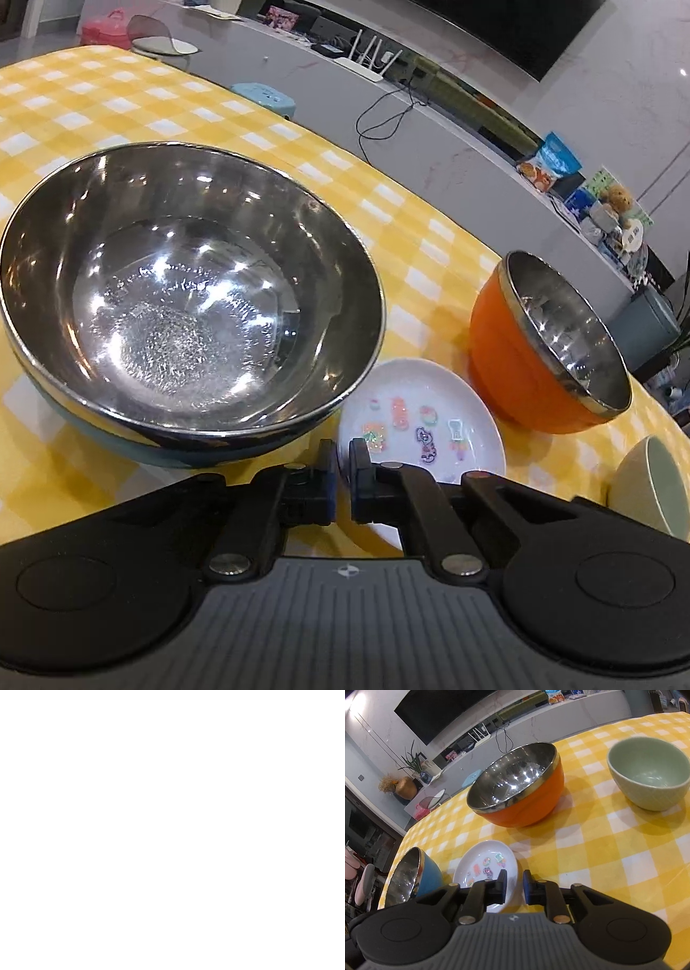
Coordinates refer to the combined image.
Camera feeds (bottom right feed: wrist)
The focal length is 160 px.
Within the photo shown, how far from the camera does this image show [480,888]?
0.09 meters

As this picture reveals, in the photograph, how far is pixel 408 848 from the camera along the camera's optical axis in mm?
469

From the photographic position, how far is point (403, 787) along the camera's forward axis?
1.76 m

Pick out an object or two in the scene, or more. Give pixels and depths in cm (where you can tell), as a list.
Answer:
- orange bowl (529, 805): 15.7 cm
- chair (364, 883)
- plate (482, 860): 18.9 cm
- potted plant (414, 763): 158.9 cm
- tablecloth (603, 851): 14.1 cm

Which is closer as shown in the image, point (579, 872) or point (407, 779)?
point (579, 872)

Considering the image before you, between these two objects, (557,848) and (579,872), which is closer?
(579,872)

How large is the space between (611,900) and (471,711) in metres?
1.82

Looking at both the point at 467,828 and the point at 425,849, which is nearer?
the point at 467,828

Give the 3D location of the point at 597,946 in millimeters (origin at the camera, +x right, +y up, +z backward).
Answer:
(28, -38, -40)

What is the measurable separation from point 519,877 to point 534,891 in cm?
6.6

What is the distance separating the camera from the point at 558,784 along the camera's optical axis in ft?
0.54

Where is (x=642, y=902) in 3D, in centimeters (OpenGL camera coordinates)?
(10.5, -5.5, -9.3)

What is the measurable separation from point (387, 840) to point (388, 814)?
44.9 centimetres

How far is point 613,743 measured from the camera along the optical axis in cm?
22.2

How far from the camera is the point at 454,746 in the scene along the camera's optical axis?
5.167 feet

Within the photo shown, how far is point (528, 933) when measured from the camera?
4.9 cm

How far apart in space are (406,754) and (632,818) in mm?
2357

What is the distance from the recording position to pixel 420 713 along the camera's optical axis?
1.10 m
